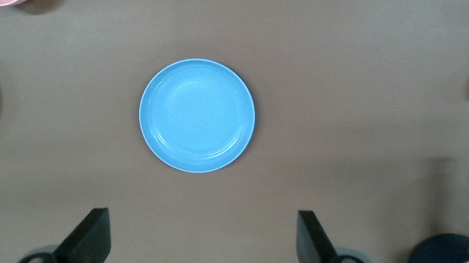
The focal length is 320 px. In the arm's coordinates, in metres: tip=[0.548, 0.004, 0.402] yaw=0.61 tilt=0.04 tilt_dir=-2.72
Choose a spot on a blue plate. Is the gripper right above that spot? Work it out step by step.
Blue plate: at (197, 107)
Going straight down, the gripper lands at: (227, 111)
Error right in the image ≈ -0.054 m
Error up in the image ≈ 0.008 m
Image right, in the arm's axes = (cos(yaw), sin(yaw)) = (cos(0.61), sin(0.61)) = (0.820, 0.573)
Image up, in the arm's axes = (-sin(yaw), cos(yaw)) = (-0.573, 0.820)
Move = error right * image right + error up * image up = -0.054 * (0.820, 0.573) + 0.008 * (-0.573, 0.820) = (-0.049, -0.024) m
Goal = tip + move = (0.548, 0.004) + (-0.049, -0.024) = (0.499, -0.020) m
Distance to move = sqrt((-0.049)^2 + (-0.024)^2) = 0.055 m
Lined up (within 0.02 m)? 0.055 >= 0.02, so no
